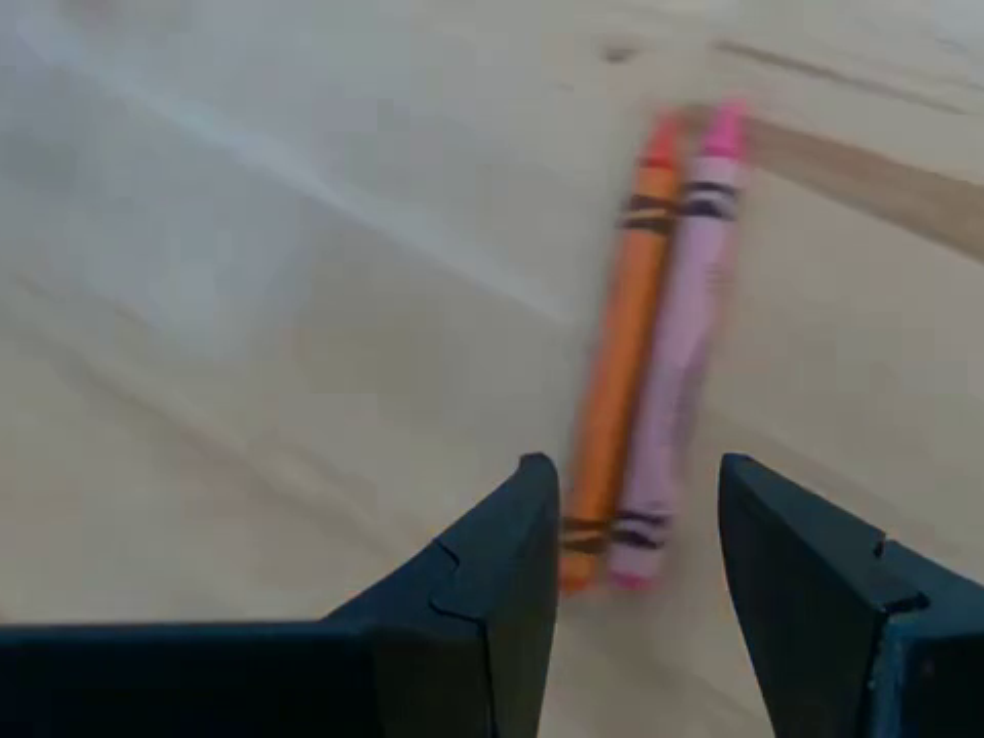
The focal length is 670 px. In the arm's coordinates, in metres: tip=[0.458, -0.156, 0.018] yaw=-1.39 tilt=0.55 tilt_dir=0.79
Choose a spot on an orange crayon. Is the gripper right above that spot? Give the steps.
Orange crayon: pixel (652, 203)
Spot straight below the gripper: (676, 474)
Gap right in the image ≈ -0.003 m
Gap up in the image ≈ 0.051 m
Image right, in the arm's axes = (cos(yaw), sin(yaw)) = (cos(-1.39), sin(-1.39)) = (0.180, -0.984)
Image up, in the arm's axes = (-sin(yaw), cos(yaw)) = (0.984, 0.180)
Move = gap right * image right + gap up * image up = -0.003 * (0.180, -0.984) + 0.051 * (0.984, 0.180) = (0.050, 0.012) m
Goal = tip + move = (0.458, -0.156) + (0.050, 0.012) = (0.508, -0.144) m
Length of the move = sqrt(0.050^2 + 0.012^2) = 0.051 m
Lined up (within 0.02 m)? 0.051 >= 0.02, so no
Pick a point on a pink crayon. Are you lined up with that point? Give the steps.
Pink crayon: pixel (685, 318)
Spot straight below the gripper: (676, 474)
Gap right in the image ≈ 0.002 m
Gap up in the image ≈ 0.029 m
Image right, in the arm's axes = (cos(yaw), sin(yaw)) = (cos(-1.39), sin(-1.39)) = (0.180, -0.984)
Image up, in the arm's axes = (-sin(yaw), cos(yaw)) = (0.984, 0.180)
Move = gap right * image right + gap up * image up = 0.002 * (0.180, -0.984) + 0.029 * (0.984, 0.180) = (0.029, 0.003) m
Goal = tip + move = (0.458, -0.156) + (0.029, 0.003) = (0.487, -0.153) m
Length of the move = sqrt(0.029^2 + 0.003^2) = 0.029 m
Lined up (within 0.02 m)? 0.029 >= 0.02, so no
